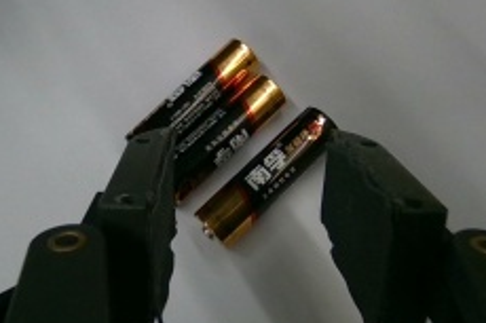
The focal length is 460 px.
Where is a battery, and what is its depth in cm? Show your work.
Pixel: (229, 216)
Opposite edges: (208, 235), (328, 116)
Size in the image = √((328 - 208)² + (235 - 116)²) = 169 px
Actual size ≈ 5.1 cm
Depth = focal length · actual size / size in the image = 460 · 5.1 / 169 = 13.9 cm
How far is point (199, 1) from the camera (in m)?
0.18
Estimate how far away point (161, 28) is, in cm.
17.4
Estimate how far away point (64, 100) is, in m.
0.17
